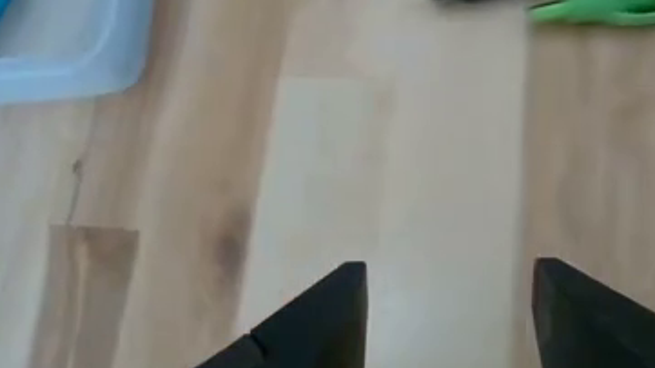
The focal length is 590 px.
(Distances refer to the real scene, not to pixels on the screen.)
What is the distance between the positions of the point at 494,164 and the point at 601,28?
2.20 inches

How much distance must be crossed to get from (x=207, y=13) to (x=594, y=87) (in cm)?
14.7

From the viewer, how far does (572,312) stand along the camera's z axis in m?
0.081

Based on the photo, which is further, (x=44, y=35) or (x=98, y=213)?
(x=44, y=35)

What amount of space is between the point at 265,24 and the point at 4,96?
10.2cm

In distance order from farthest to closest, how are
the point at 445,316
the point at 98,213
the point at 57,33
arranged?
the point at 57,33 → the point at 98,213 → the point at 445,316

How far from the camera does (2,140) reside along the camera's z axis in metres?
0.254

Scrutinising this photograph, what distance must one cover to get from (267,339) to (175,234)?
145 millimetres

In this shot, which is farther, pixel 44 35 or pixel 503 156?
pixel 44 35

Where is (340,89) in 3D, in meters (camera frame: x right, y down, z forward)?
(0.005, -0.033, 0.205)

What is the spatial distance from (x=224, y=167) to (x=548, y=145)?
111 mm

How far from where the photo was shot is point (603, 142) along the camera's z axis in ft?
0.550

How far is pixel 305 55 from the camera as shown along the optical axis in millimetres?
214

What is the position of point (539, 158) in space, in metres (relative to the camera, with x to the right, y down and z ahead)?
(0.065, -0.008, 0.173)

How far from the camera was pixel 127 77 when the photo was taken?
0.754ft

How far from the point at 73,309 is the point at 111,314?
1.6 cm

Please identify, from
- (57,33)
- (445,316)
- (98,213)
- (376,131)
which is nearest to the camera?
(445,316)

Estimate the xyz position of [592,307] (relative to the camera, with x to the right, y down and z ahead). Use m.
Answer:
(0.038, 0.018, 0.079)

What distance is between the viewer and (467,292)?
0.558 ft

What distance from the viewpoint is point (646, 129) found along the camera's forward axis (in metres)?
0.164

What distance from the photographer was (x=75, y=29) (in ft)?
0.839

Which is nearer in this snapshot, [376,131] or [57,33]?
[376,131]

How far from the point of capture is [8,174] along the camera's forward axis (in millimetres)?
248
